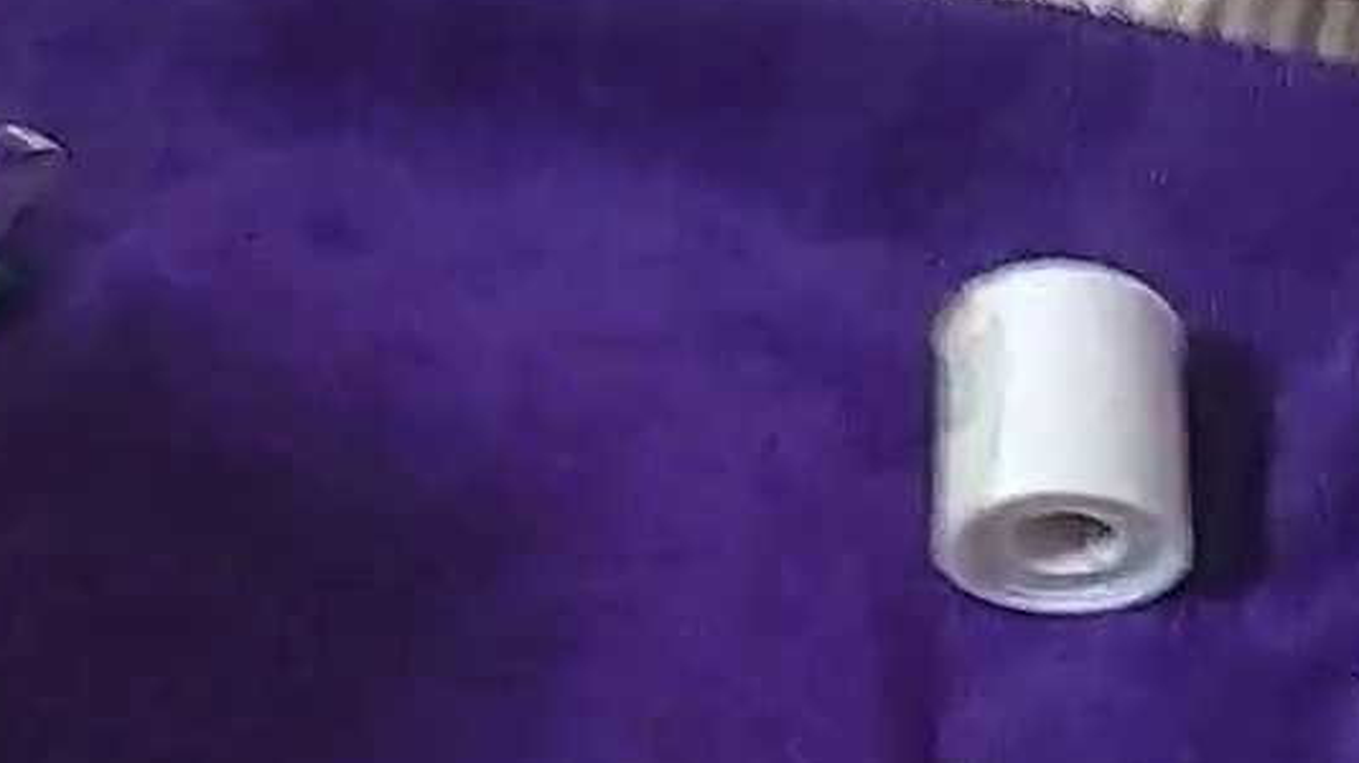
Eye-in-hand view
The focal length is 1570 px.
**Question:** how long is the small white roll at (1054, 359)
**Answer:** around 1.6 inches

